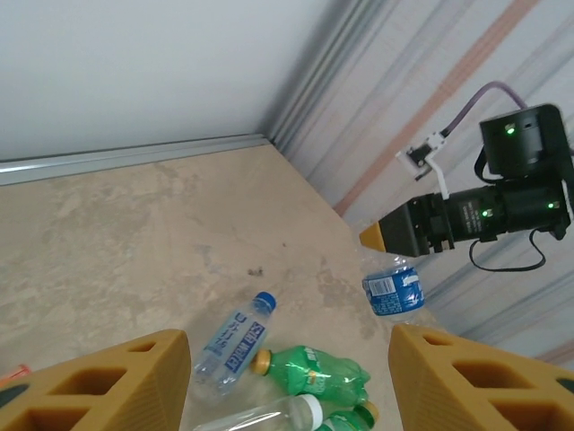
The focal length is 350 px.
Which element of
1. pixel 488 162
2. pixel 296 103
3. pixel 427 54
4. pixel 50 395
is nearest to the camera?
pixel 50 395

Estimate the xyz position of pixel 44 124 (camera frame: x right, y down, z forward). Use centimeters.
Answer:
(-37.0, -13.7, 53.6)

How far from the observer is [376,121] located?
791mm

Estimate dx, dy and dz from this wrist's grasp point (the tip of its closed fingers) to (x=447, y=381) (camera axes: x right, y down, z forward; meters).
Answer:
(0.029, -0.004, -0.031)

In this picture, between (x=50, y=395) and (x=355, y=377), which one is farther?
(x=355, y=377)

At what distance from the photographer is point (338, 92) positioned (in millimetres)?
825

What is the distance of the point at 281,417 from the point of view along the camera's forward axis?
0.429 m

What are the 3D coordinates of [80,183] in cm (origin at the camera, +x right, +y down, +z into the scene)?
(-30.2, -4.4, 51.6)

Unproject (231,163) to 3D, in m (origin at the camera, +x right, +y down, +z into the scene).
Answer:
(-0.109, -0.105, 0.744)

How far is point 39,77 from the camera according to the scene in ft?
1.573

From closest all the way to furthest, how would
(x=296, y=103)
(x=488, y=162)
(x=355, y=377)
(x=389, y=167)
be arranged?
(x=488, y=162), (x=355, y=377), (x=389, y=167), (x=296, y=103)

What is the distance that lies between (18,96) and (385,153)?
679 mm

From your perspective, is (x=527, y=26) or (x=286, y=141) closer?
(x=527, y=26)

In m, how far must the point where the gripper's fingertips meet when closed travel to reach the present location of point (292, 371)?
0.380

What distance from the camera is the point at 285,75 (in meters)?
0.870

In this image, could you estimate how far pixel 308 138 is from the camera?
90.2 centimetres

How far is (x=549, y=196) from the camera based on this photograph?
0.347 m

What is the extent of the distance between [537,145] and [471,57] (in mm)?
403

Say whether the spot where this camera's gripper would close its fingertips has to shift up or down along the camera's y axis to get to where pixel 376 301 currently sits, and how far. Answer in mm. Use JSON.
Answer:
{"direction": "down", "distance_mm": 72}

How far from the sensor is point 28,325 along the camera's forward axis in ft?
1.191

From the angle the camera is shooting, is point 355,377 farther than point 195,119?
No

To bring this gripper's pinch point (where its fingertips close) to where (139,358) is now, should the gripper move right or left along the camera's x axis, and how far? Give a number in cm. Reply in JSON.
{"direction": "left", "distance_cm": 3.1}

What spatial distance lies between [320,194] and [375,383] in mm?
494

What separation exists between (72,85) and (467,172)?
726 mm

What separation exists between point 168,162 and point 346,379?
1.543 ft

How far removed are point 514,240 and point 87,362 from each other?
78.9 cm

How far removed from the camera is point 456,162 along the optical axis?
0.715 meters
